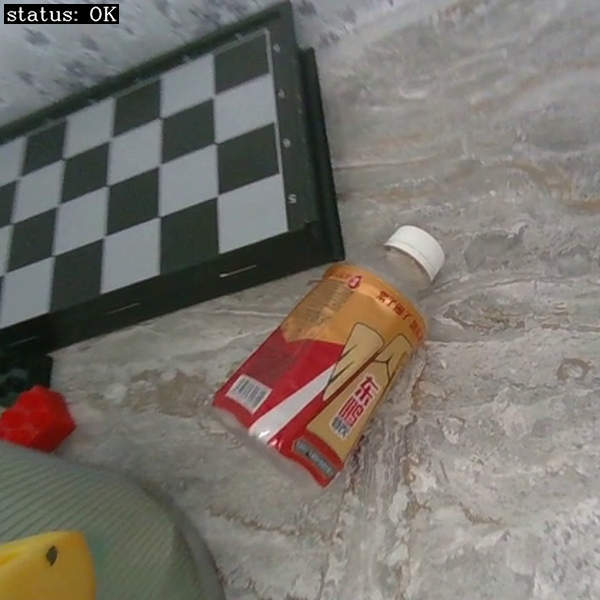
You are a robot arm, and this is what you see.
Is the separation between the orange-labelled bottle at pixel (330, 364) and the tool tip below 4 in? No
